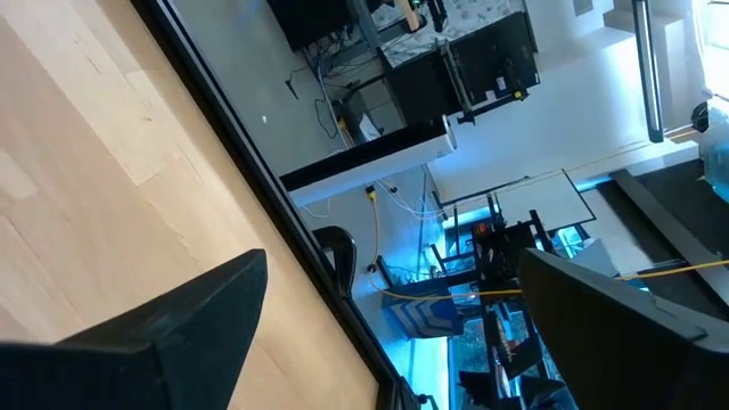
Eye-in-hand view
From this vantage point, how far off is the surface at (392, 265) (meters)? 3.083 meters
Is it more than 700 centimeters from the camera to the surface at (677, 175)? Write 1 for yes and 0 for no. 0
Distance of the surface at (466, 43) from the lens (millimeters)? 2711 millimeters
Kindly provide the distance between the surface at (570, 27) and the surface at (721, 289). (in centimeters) 259.3 centimeters
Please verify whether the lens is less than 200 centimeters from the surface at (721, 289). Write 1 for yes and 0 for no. 0
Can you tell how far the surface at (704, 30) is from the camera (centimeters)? 316.9 centimeters
